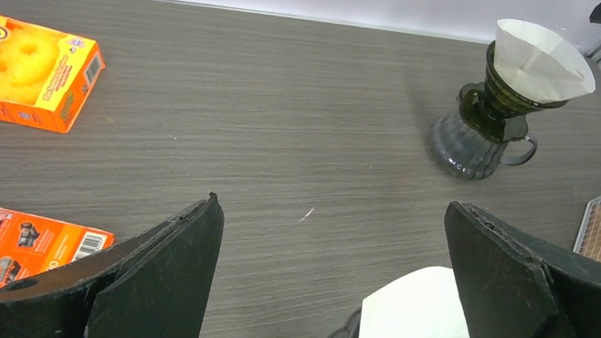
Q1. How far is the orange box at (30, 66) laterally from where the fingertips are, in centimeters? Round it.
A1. It comes to 32 centimeters to the left.

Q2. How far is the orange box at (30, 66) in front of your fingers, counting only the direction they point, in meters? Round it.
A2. Still 0.25 meters.

